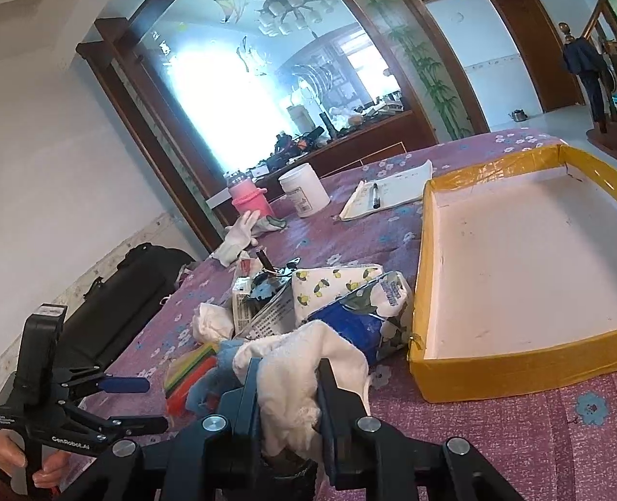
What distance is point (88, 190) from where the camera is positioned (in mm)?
1440

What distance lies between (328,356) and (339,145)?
1265mm

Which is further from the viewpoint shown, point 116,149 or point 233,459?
point 116,149

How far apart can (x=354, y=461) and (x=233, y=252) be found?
24.72 inches

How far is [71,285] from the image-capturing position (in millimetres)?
1221

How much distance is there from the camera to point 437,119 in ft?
3.949

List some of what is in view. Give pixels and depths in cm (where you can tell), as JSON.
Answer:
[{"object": "black bag", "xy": [131, 289], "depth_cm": 134.8}, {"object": "sponge bag", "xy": [189, 371]}, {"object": "yellow tray", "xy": [532, 371], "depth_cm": 10.9}, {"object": "white cloth", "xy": [290, 381], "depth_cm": 9.2}]

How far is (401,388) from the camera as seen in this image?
17.5 centimetres

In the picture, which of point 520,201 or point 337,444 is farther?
point 520,201

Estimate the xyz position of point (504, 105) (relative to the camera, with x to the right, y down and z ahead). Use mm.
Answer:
(2834, -2188, 3213)

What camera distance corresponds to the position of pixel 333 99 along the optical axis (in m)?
1.320

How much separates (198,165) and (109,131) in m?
0.808

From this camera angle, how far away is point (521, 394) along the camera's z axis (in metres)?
0.120

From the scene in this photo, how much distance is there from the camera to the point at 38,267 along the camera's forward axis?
3.541ft

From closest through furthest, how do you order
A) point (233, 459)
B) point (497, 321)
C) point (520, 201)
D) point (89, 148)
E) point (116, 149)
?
point (233, 459), point (497, 321), point (520, 201), point (89, 148), point (116, 149)

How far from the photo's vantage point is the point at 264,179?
1445 mm

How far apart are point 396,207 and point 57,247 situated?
1681 mm

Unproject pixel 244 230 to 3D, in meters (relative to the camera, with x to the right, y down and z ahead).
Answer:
(-0.147, -0.048, 0.678)
